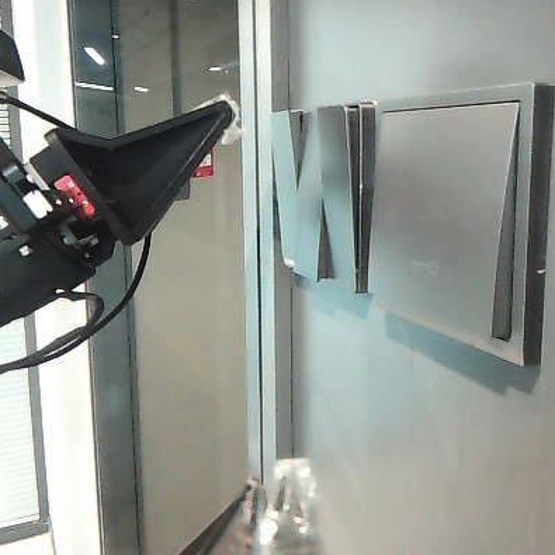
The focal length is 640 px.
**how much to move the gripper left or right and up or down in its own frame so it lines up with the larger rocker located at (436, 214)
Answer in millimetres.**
right 44, down 31

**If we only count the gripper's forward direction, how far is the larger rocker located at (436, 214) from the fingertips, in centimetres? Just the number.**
14.1

